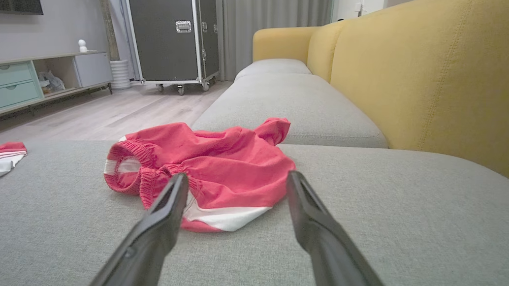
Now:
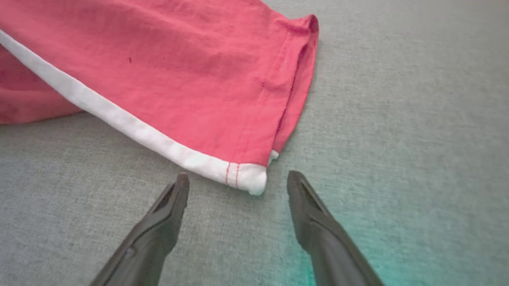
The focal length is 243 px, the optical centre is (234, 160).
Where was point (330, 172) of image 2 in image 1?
out of view
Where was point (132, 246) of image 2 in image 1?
on the gripper
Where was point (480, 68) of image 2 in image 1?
[355, 213]
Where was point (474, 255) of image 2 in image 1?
out of view
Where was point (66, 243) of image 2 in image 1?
out of view
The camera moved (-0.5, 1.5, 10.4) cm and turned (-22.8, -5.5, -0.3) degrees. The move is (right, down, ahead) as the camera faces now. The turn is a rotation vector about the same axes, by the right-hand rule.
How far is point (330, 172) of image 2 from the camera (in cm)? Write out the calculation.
Same point in image 1: out of view, so can't triangulate
Depth by eye: about 11.9 cm
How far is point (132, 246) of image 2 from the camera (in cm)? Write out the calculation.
Same point in image 1: it moves with the camera, so can't triangulate
Depth by eye: about 7.3 cm
